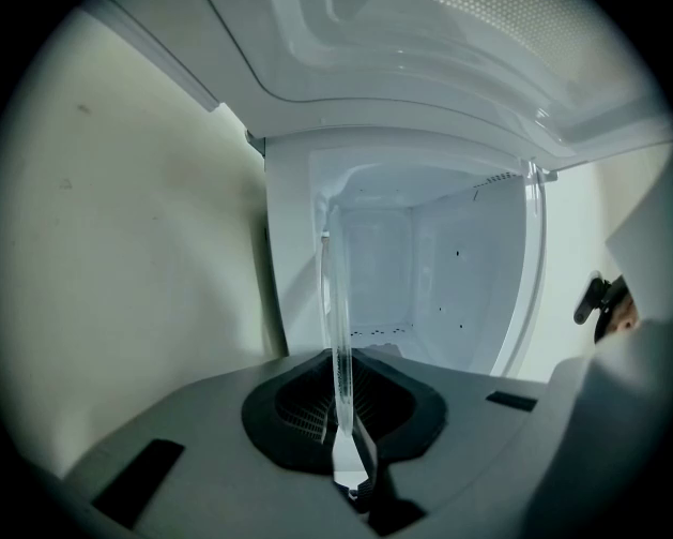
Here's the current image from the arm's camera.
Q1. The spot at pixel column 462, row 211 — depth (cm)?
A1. About 17.5 cm

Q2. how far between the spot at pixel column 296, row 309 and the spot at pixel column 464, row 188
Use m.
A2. About 0.219 m

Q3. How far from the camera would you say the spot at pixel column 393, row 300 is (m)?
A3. About 0.368 m

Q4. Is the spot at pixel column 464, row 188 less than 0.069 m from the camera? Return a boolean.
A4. False

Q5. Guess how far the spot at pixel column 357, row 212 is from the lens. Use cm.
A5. About 33.5 cm

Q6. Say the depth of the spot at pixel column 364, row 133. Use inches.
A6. About 2.9 in

